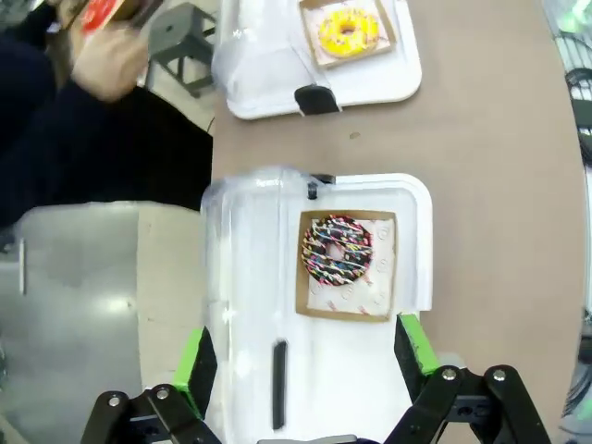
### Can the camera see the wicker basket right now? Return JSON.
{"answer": false}

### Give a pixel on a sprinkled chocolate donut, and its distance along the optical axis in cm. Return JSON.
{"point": [337, 251], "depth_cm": 43.4}

